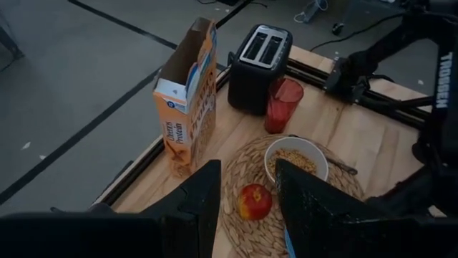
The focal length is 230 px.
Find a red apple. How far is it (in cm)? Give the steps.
Location: (255, 196)
Opposite edges: (255, 183), (255, 219)
Size in pixels = 219 - 183 = 36 px
Physical size ≈ 7.6 cm
Distance from the camera = focal length × physical size / size in pixels = 230 × 7.6 / 36 = 48.6 cm
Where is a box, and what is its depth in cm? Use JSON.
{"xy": [184, 89], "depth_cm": 34.2}
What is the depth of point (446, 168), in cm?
37.5
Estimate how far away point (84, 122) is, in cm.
175.0
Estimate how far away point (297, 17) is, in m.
2.818
